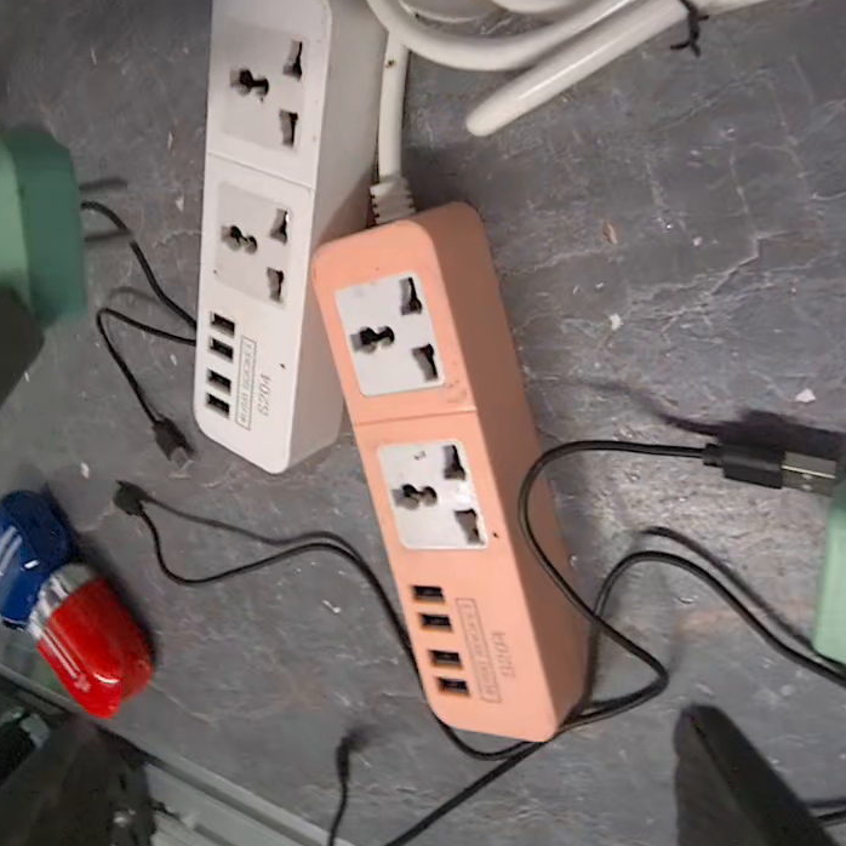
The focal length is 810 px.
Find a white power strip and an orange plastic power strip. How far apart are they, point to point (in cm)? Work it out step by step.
White power strip: pixel (297, 33), depth: about 24.8 cm
Orange plastic power strip: pixel (403, 280), depth: about 24.7 cm
Difference in the image plane: about 7.7 cm
Depth difference = 24.8 - 24.7 = 0.1 cm
Total distance = sqrt(difference in the image plane^2 + depth difference^2) = sqrt(7.7^2 + 0.1^2) = 7.7 cm
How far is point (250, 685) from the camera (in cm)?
39.1
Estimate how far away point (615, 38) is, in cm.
17.7
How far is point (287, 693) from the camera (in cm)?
37.5
